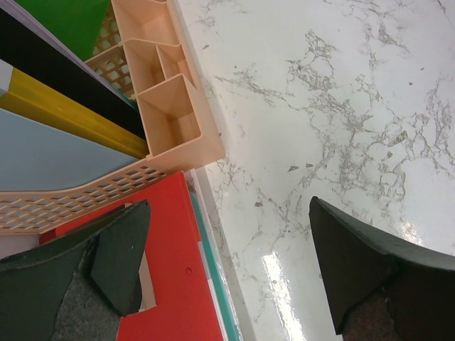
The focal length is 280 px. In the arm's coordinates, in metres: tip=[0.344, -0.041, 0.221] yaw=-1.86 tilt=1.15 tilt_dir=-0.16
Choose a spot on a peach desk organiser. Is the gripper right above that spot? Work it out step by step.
Peach desk organiser: pixel (146, 44)
Where the gripper would land: (278, 226)
Error right in the picture ≈ -0.149 m
Error up in the picture ≈ 0.230 m
Picture right, in the arm's axes = (cos(yaw), sin(yaw)) = (cos(-1.86), sin(-1.86)) = (-0.285, -0.958)
Picture up, in the arm's axes = (-sin(yaw), cos(yaw)) = (0.958, -0.285)
Move = error right × picture right + error up × picture up = -0.149 × (-0.285, -0.958) + 0.230 × (0.958, -0.285) = (0.263, 0.077) m
Target = tip + move = (0.344, -0.041) + (0.263, 0.077) = (0.607, 0.036) m
Distance to move = √(0.263² + 0.077²) = 0.274 m
Lined up (within 0.02 m)? 0.274 ≥ 0.02, so no
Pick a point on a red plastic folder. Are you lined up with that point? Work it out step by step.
Red plastic folder: pixel (183, 314)
Where the gripper would land: (278, 226)
Error right in the picture ≈ -0.104 m
Error up in the picture ≈ -0.098 m
Picture right, in the arm's axes = (cos(yaw), sin(yaw)) = (cos(-1.86), sin(-1.86)) = (-0.285, -0.958)
Picture up, in the arm's axes = (-sin(yaw), cos(yaw)) = (0.958, -0.285)
Move = error right × picture right + error up × picture up = -0.104 × (-0.285, -0.958) + (-0.098) × (0.958, -0.285) = (-0.064, 0.128) m
Target = tip + move = (0.344, -0.041) + (-0.064, 0.128) = (0.280, 0.087) m
Distance to move = √((-0.064)² + 0.128²) = 0.143 m
Lined up (within 0.02 m)? 0.143 ≥ 0.02, so no
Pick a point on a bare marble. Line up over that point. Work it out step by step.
Bare marble: pixel (330, 92)
Where the gripper would land: (278, 226)
Error right in the picture ≈ 0.076 m
Error up in the picture ≈ 0.166 m
Picture right, in the arm's axes = (cos(yaw), sin(yaw)) = (cos(-1.86), sin(-1.86)) = (-0.285, -0.958)
Picture up, in the arm's axes = (-sin(yaw), cos(yaw)) = (0.958, -0.285)
Move = error right × picture right + error up × picture up = 0.076 × (-0.285, -0.958) + 0.166 × (0.958, -0.285) = (0.137, -0.120) m
Target = tip + move = (0.344, -0.041) + (0.137, -0.120) = (0.481, -0.161) m
Distance to move = √(0.137² + (-0.120)²) = 0.182 m
Lined up already (within 0.02 m)? 0.182 ≥ 0.02, so no
